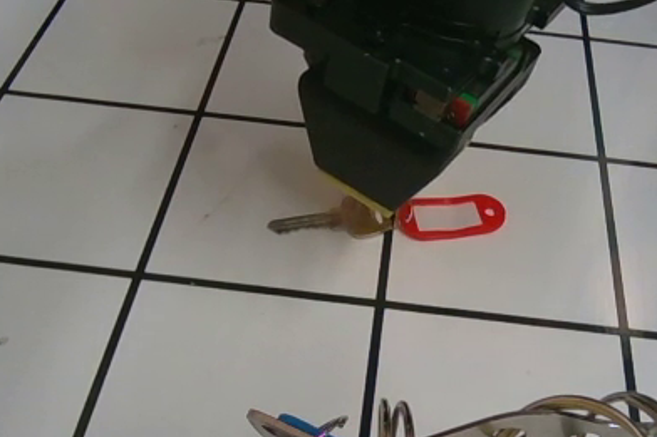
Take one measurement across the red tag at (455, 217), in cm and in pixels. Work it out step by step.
Physical size ≈ 5.0 cm
Edge pixels: (397, 221), (504, 214)
Size in the image = √((504 − 397)² + (221 − 214)²) = 107 px
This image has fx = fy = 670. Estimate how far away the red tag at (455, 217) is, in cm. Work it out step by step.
Distance = focal length × physical size / size in the image = 670 × 5.0 / 107 = 31.3 cm
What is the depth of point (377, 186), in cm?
24.2
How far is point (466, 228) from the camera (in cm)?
29.4
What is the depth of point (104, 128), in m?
0.319
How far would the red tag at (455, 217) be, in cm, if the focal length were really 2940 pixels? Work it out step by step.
Distance = focal length × physical size / size in the image = 2940 × 5.0 / 107 = 137.4 cm
